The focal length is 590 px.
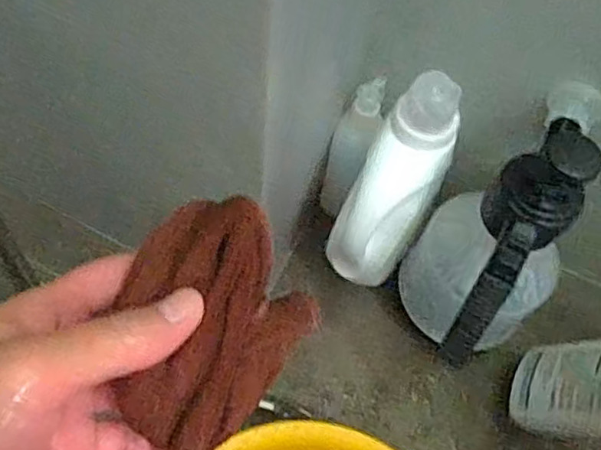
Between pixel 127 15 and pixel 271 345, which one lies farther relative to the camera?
pixel 127 15

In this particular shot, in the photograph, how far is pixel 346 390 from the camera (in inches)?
27.62

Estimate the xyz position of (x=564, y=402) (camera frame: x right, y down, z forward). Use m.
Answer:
(0.250, 0.168, 0.579)

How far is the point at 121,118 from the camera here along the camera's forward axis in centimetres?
52.3

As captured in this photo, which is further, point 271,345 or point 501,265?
point 501,265

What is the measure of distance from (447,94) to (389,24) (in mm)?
118

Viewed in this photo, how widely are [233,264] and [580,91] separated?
1.465ft

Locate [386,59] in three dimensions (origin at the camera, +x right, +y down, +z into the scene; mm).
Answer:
(89, -172, 607)

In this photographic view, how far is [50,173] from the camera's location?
19.44 inches

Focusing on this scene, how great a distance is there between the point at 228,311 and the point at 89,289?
5.6 centimetres

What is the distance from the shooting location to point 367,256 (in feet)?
2.029

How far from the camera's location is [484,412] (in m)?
0.690

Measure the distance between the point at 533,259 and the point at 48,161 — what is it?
0.429 metres

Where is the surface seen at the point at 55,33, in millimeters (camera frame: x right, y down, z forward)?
(-192, -150, 453)

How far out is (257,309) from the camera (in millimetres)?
246

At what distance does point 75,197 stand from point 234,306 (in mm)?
336

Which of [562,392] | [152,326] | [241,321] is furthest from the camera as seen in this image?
[562,392]

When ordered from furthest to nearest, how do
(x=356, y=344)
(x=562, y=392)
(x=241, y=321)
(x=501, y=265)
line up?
1. (x=356, y=344)
2. (x=562, y=392)
3. (x=501, y=265)
4. (x=241, y=321)

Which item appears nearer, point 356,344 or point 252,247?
point 252,247

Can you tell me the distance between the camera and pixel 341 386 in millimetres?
702

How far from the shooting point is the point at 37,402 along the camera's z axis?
0.182 meters

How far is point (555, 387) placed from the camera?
1.960 feet

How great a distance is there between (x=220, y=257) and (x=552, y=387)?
0.486 m
